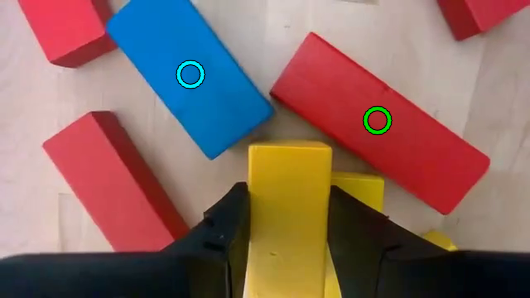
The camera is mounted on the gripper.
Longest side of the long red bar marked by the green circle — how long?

Physically, the long red bar marked by the green circle is about 0.09 metres in length.

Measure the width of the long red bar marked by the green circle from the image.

A grasp on the long red bar marked by the green circle requires a jaw opening of about 0.03 metres.

